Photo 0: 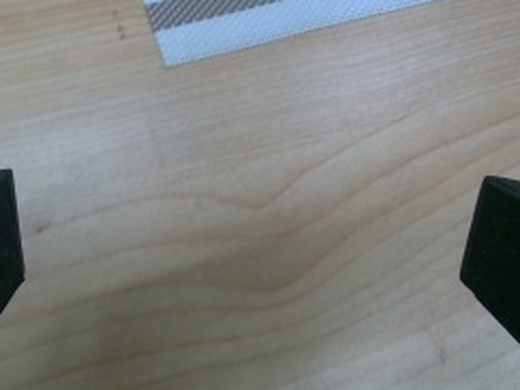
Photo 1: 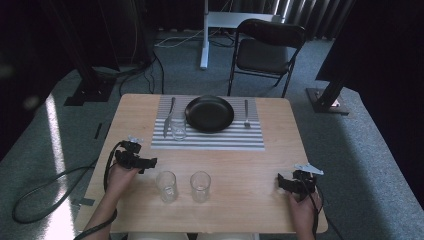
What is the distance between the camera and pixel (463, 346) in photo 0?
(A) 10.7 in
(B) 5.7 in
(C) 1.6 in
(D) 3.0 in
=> B
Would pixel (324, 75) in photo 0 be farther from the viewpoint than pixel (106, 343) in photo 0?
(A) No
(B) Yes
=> B
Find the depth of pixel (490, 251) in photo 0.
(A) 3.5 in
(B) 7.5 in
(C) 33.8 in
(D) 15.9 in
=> A
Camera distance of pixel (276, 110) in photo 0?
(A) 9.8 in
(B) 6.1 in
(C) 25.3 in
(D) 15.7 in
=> B
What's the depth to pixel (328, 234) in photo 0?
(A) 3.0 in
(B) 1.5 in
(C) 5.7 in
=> C
